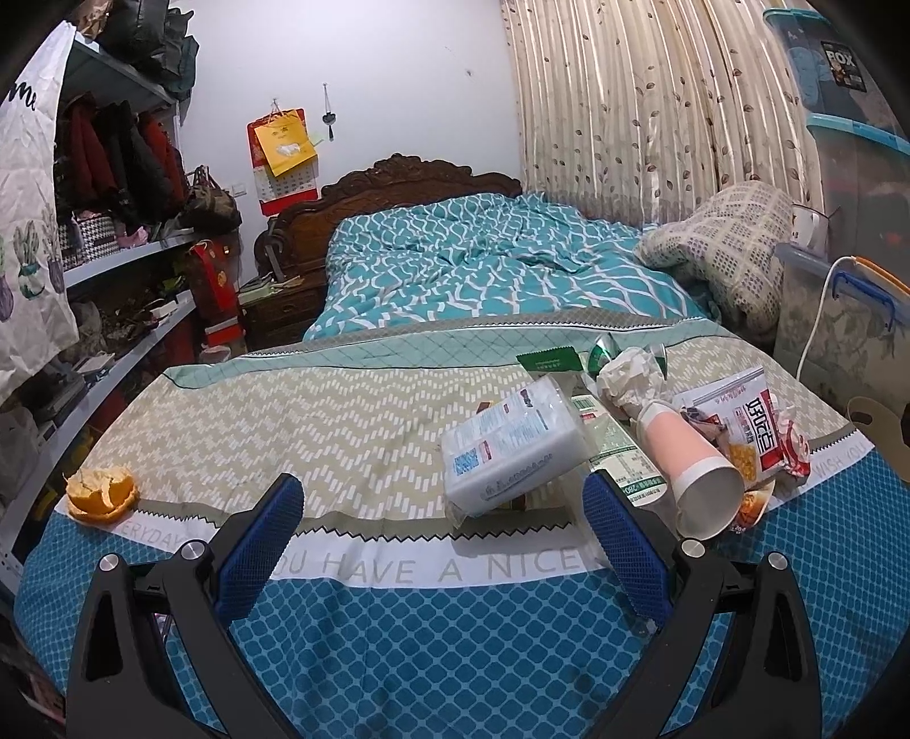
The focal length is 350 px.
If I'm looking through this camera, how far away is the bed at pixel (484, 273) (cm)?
100.1 centimetres.

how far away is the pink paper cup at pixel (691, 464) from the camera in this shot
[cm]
15.8 centimetres.

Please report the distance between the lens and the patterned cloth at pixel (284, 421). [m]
0.391 metres.

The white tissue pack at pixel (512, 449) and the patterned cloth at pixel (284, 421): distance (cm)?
30.1 centimetres.

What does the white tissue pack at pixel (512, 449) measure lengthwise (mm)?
94 millimetres.

